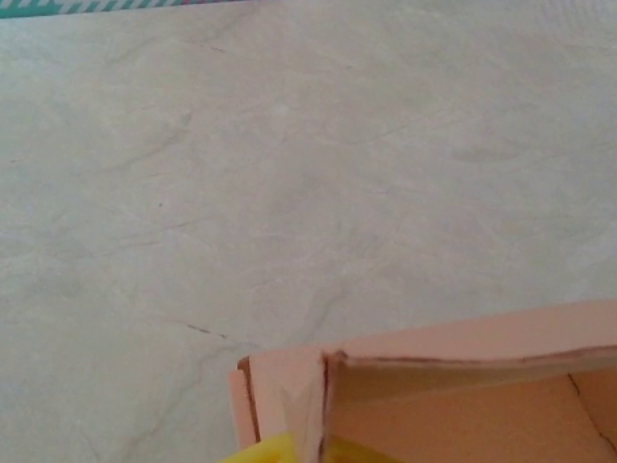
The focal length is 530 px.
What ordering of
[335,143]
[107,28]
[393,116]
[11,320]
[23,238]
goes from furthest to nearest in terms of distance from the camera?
[107,28], [393,116], [335,143], [23,238], [11,320]

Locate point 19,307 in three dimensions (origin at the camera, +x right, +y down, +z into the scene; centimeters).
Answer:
(-12.4, 3.3, 22.0)

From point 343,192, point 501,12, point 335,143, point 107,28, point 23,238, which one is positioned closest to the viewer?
point 23,238

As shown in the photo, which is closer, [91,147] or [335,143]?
[91,147]

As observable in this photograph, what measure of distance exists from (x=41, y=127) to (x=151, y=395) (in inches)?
6.74

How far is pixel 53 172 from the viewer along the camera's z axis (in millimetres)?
269

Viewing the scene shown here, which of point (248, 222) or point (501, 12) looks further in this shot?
point (501, 12)

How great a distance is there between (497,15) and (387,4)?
0.293 feet

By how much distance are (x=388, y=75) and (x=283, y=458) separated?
1.028 feet

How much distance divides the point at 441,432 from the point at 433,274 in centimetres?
7.6

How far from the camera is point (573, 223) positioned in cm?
28.8

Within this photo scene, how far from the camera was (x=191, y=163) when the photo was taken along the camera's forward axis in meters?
0.284

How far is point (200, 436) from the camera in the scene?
19.5 centimetres

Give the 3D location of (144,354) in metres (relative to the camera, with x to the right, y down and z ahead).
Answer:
(-0.068, 0.051, 0.213)

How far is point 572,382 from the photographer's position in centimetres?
23.1

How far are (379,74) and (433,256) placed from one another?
0.489 ft

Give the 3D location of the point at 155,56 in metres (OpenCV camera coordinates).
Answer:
(-0.098, -0.111, 0.340)

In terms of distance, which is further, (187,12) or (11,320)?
(187,12)

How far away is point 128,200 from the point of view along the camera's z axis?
10.37 inches

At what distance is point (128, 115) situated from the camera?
0.993 feet

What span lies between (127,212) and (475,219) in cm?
18.0

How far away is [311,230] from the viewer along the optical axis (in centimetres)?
26.4

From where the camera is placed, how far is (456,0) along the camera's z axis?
0.427m
